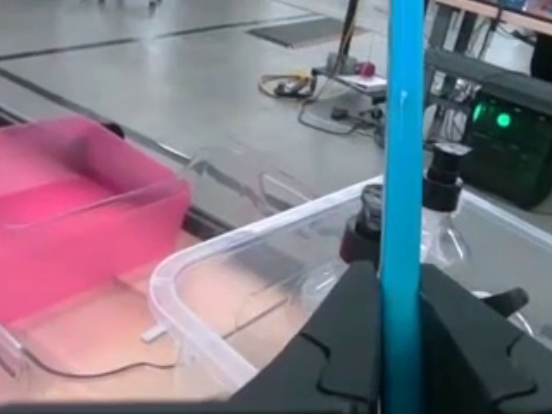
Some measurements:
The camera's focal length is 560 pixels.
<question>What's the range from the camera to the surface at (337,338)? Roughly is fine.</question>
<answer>0.07 m</answer>
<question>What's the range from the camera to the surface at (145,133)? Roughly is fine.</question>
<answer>2.89 m</answer>
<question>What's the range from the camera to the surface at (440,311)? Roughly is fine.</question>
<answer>0.08 m</answer>
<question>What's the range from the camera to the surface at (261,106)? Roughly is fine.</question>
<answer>3.45 m</answer>
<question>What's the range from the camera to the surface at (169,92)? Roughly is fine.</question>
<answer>3.40 m</answer>
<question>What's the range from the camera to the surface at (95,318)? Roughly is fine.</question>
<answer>0.46 m</answer>
